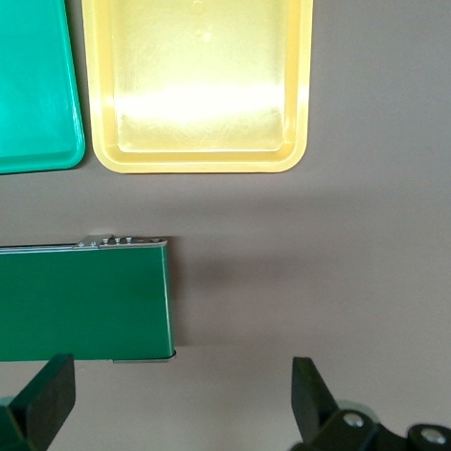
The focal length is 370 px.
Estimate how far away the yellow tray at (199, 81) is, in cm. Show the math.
True span ≈ 26.3 cm
Edge pixels: (89, 86), (308, 86)
Apparent span = 308 - 89 = 219 px
Distance = focal length × true span / apparent span = 370 × 26.3 / 219 = 44.4 cm
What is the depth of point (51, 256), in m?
0.451
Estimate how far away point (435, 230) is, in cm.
49.7
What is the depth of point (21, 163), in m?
0.476
